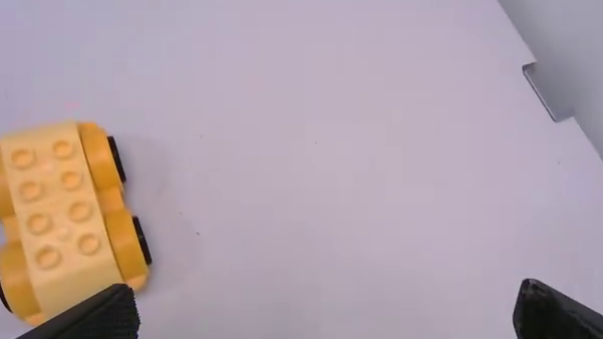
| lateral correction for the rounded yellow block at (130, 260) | Left by 91 millimeters. |
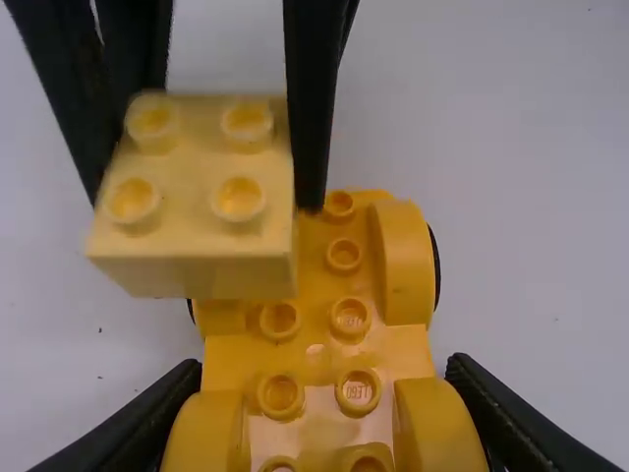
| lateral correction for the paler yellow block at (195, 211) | Left by 21 millimeters. |
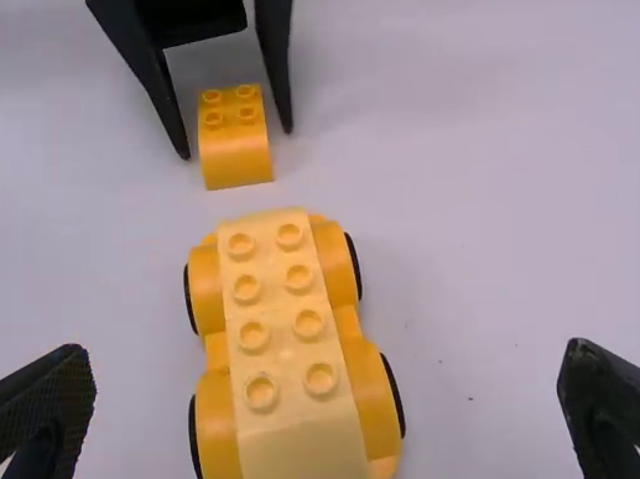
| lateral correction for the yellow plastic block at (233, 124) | Left by 42 millimeters. |
